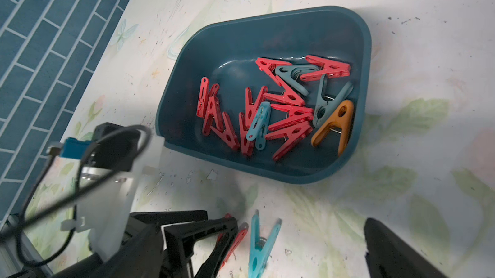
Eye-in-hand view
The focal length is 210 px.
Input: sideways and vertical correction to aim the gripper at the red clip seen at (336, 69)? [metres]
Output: 0.090 m to the right, 0.020 m up
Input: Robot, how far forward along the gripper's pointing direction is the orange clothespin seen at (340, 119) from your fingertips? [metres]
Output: around 0.127 m
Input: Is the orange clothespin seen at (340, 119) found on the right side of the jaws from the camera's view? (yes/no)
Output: yes
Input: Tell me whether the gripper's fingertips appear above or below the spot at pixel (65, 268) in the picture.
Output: above
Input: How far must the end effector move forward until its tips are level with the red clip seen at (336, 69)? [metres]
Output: around 0.176 m
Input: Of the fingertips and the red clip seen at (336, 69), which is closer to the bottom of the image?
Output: the fingertips
